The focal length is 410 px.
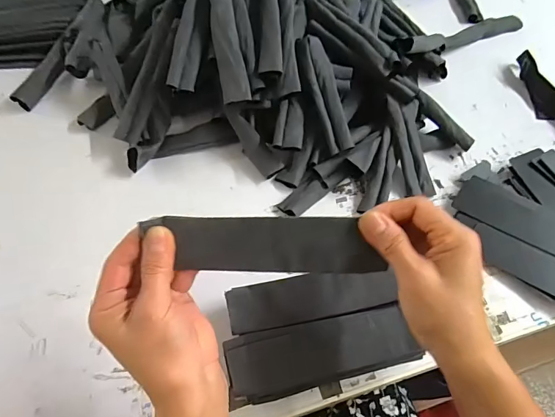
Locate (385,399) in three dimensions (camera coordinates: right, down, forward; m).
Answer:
(0.147, 0.259, 0.529)

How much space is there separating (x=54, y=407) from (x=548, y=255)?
1.830ft

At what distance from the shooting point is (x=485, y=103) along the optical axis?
63.5 cm

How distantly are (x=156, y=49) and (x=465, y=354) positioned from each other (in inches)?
21.85

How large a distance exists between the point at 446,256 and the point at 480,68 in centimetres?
57.3

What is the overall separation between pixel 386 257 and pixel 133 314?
0.600ft

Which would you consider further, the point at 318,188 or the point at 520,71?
the point at 520,71

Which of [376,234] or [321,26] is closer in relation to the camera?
[376,234]

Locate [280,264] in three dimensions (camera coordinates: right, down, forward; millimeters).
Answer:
(3, 43, 314)

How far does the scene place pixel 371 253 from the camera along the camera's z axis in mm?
302

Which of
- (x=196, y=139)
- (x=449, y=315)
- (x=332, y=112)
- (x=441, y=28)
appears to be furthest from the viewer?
(x=441, y=28)

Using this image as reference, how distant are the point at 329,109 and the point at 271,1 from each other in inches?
6.36

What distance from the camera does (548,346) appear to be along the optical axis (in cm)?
101.7

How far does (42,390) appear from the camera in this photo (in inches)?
17.18

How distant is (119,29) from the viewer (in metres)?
0.76

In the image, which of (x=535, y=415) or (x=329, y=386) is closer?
(x=535, y=415)

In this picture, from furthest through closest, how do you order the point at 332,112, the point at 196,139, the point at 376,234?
1. the point at 196,139
2. the point at 332,112
3. the point at 376,234

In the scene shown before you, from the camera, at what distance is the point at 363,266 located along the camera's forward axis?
0.30 meters

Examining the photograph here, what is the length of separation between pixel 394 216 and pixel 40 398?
39.6 centimetres

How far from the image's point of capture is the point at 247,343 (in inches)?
15.25

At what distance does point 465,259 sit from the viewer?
0.27m

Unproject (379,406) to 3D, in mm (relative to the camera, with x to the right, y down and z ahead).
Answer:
(136, 264, 523)

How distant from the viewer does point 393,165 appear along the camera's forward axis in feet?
1.78
